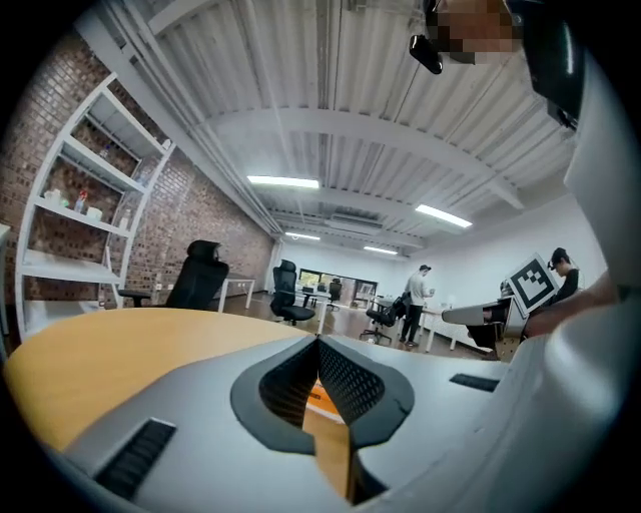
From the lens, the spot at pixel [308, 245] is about 5.592 metres away.
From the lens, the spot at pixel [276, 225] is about 4.836 metres away.
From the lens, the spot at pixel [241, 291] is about 4.148 metres away.
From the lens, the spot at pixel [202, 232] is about 2.336 metres away.
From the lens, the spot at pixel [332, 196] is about 2.952 metres away.
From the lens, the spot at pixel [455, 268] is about 2.929 metres away.
